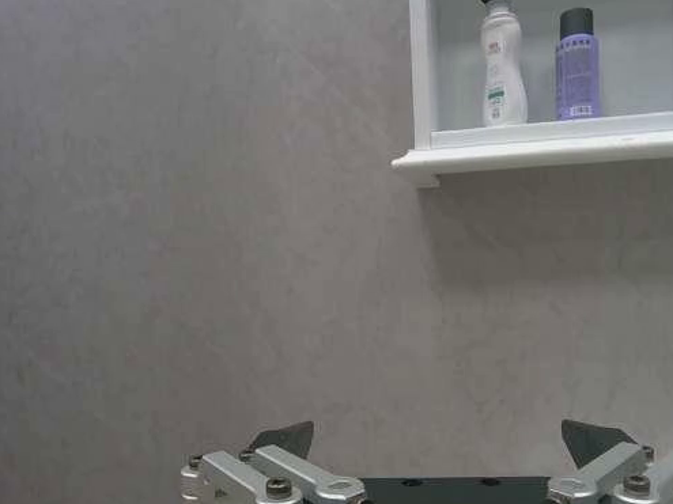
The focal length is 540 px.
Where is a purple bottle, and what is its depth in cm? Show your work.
Pixel: (579, 46)
Opposite edges: (575, 8), (578, 117)
Span in pixels = √((578 - 575)² + (117 - 8)²) = 109 px
Real span ≈ 11.5 cm
Depth = focal length × real span / span in pixels = 540 × 11.5 / 109 = 57.0 cm
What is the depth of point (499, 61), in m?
0.56
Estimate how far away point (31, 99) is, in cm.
78.0
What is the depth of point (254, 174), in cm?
71.5
